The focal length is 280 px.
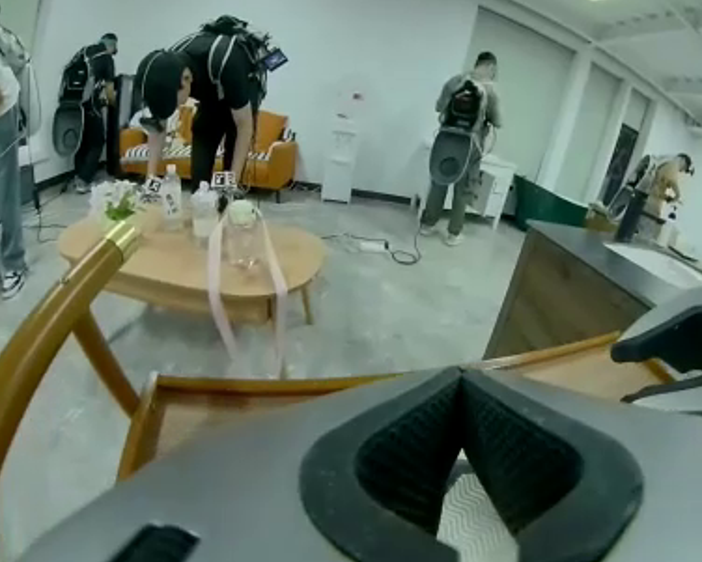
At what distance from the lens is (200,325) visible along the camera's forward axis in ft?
4.316

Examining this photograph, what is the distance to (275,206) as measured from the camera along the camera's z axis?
256.1 cm

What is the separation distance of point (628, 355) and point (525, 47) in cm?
383.5

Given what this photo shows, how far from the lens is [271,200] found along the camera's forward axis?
266.0cm

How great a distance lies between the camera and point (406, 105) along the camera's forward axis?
2.591m

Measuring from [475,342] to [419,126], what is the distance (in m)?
2.416

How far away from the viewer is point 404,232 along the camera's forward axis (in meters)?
2.396

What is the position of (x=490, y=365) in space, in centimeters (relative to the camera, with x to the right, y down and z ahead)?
(15.4, 10.4, 29.9)

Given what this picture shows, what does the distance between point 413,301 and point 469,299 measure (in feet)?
1.195

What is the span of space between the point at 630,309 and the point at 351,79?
3057 mm

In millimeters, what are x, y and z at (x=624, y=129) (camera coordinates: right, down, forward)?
(3864, -2196, 2425)

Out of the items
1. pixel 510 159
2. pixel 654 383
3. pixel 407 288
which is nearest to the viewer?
pixel 654 383

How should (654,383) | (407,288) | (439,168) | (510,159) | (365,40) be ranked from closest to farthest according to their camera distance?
(654,383) < (407,288) < (439,168) < (365,40) < (510,159)

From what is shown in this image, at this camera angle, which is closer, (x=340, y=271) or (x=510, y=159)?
(x=340, y=271)

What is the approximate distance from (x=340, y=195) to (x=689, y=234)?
5.398m

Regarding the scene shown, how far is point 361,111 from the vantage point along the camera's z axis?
2488 millimetres

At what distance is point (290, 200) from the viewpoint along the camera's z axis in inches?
106.92

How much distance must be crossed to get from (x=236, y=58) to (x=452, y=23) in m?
2.513

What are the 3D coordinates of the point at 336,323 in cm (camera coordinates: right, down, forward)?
(-6.8, 20.3, 139.7)

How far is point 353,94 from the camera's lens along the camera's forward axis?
7.848 ft

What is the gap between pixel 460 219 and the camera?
7.381 feet

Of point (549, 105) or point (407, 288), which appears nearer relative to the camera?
point (407, 288)
